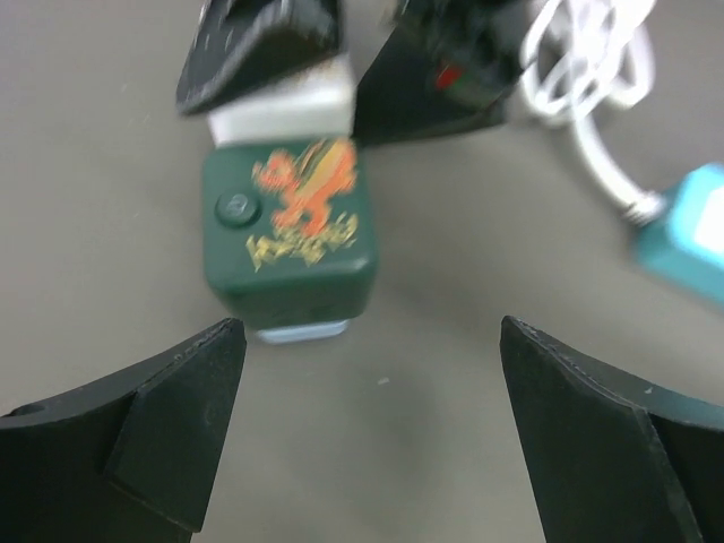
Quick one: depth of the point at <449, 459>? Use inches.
Its depth is about 7.9 inches.
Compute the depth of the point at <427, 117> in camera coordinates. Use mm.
193 millimetres or so.
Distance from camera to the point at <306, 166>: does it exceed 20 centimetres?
No
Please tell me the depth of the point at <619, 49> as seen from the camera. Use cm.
25.4 centimetres from the camera.
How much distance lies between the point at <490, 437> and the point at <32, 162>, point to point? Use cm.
Close to 28.8 centimetres.
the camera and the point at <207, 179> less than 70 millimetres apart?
No
